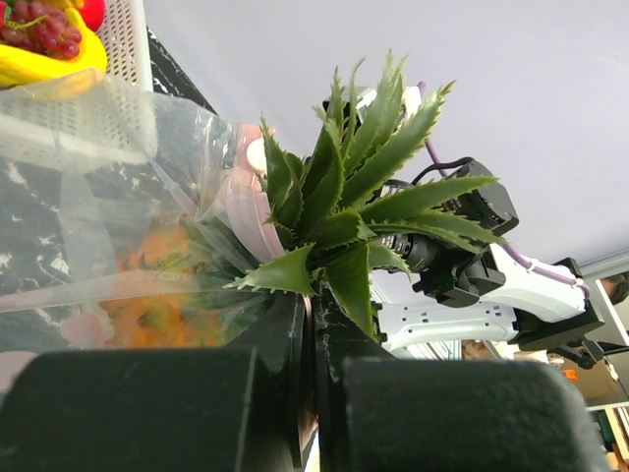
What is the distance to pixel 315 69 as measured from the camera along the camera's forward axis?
2.260 feet

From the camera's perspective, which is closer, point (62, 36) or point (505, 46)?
point (62, 36)

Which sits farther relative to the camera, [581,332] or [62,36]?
[581,332]

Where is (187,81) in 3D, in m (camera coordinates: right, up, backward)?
(-0.237, 0.291, -0.700)

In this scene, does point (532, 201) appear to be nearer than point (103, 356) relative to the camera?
No

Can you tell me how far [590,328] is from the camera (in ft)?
1.559

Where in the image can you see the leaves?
[364,197]

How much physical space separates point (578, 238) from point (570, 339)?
0.313 metres

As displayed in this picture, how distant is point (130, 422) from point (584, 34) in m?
0.716

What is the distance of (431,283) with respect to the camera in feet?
1.202

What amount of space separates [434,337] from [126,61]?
55.6cm

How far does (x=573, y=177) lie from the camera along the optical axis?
65.5 centimetres

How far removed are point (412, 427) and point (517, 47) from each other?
2.253 feet

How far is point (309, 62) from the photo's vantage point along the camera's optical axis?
685 mm

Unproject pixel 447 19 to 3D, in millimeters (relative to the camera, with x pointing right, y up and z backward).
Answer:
(203, 339, -584)

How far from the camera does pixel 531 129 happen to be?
631 millimetres

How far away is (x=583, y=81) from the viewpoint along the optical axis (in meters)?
0.570

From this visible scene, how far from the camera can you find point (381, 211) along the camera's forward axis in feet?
0.416
